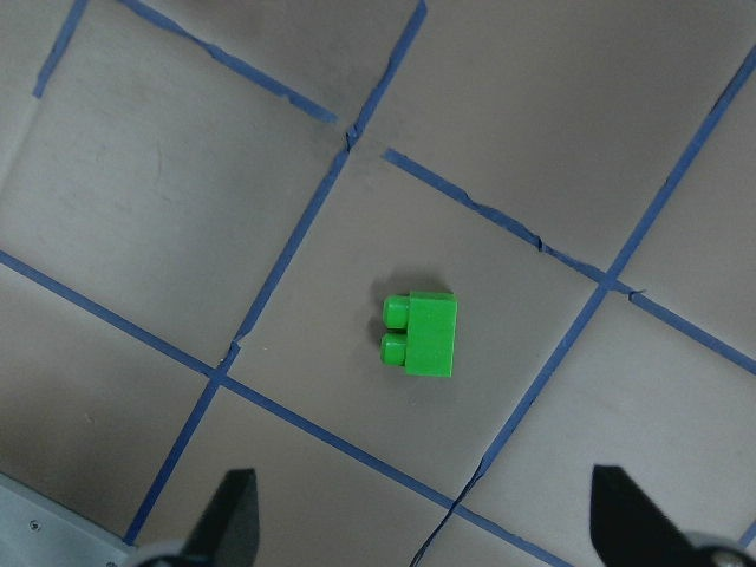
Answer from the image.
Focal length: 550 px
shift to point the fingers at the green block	right 1.9 centimeters; up 0.1 centimeters
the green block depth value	42.7 centimeters
